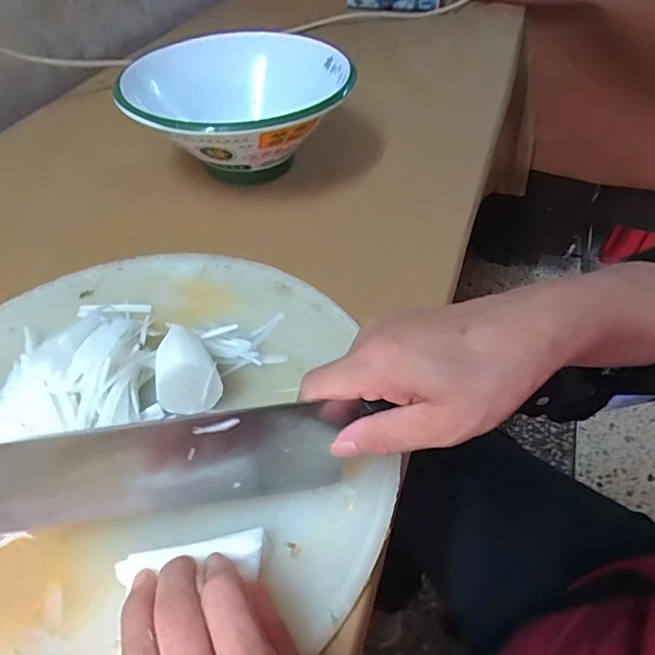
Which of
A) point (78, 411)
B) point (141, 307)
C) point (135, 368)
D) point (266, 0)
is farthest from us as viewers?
point (266, 0)

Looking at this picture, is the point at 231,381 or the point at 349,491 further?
the point at 231,381

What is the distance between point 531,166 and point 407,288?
0.635 m

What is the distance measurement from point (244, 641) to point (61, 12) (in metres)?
0.925

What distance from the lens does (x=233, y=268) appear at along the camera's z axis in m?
0.432

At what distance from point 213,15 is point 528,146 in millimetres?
803

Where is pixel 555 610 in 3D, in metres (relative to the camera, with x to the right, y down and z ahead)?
(0.155, 0.192, 0.332)

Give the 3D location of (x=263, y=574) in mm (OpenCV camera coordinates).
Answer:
(-35, 133, 263)

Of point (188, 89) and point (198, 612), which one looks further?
point (188, 89)

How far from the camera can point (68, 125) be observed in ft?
1.718

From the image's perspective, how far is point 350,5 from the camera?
3.168 feet

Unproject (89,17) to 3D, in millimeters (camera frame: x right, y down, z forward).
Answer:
(-397, -517, 816)

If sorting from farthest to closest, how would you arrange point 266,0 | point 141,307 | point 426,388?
point 266,0 > point 141,307 > point 426,388

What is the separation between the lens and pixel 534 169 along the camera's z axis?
1.211 m

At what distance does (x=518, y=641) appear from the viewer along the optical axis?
34.5 centimetres

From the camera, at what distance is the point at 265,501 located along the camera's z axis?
0.944ft

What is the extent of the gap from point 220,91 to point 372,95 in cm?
22.1

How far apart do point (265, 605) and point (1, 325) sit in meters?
0.305

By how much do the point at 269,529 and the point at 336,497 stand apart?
0.138 feet

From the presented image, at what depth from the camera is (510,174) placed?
3.978ft

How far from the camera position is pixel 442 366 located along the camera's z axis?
8.02 inches

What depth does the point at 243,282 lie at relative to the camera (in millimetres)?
424

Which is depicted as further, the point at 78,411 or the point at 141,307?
the point at 141,307
